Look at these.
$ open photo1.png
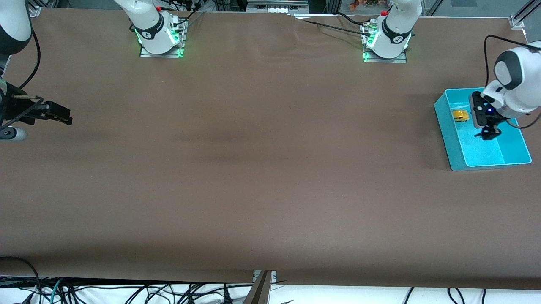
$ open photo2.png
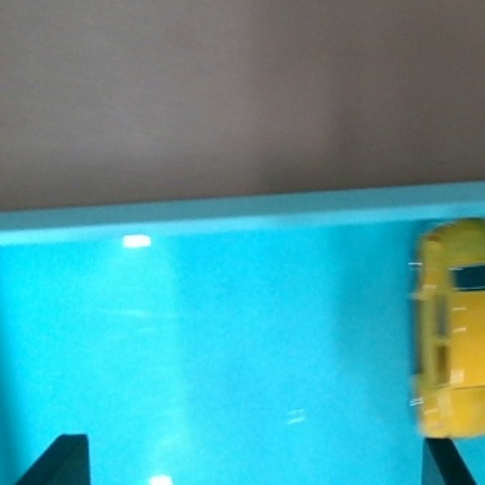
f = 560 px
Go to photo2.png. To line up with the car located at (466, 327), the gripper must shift right.
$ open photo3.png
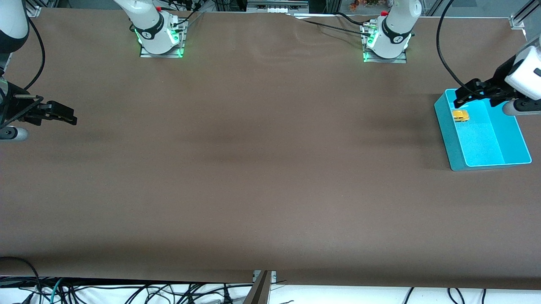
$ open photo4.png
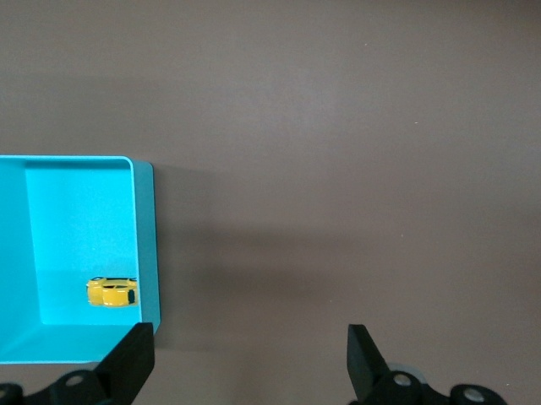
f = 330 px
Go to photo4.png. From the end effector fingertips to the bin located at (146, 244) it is 406 millimeters.
